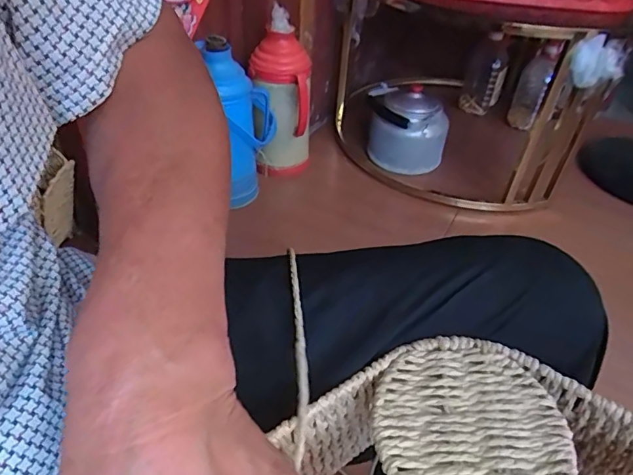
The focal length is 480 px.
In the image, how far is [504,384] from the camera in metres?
0.305

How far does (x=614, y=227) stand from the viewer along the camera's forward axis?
1118mm

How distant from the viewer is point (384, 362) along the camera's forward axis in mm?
316

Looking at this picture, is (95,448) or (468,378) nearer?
(95,448)

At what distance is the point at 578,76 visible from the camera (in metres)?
1.027

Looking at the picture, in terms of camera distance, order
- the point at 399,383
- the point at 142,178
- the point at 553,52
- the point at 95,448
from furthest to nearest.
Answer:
the point at 553,52, the point at 399,383, the point at 142,178, the point at 95,448

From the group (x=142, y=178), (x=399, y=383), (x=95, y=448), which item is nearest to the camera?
(x=95, y=448)

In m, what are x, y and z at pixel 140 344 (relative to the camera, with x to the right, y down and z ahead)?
(-0.067, 0.041, 0.184)

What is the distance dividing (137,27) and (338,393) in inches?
9.71

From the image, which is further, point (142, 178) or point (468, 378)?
point (468, 378)

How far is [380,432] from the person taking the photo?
0.282m

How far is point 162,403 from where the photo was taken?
0.179 meters

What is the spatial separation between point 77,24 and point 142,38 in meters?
0.040

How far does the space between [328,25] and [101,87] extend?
1.194m

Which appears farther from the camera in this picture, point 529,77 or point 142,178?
point 529,77

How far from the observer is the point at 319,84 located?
1.435 metres

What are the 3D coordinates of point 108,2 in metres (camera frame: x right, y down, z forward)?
(-0.110, -0.125, 0.256)

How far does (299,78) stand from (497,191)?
1.968ft

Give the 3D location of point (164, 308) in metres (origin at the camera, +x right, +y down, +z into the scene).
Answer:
(-0.062, 0.029, 0.198)

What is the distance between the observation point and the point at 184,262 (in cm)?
21.8

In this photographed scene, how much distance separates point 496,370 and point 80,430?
245mm

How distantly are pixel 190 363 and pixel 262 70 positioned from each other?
1039 millimetres

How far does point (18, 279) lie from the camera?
25.3 cm
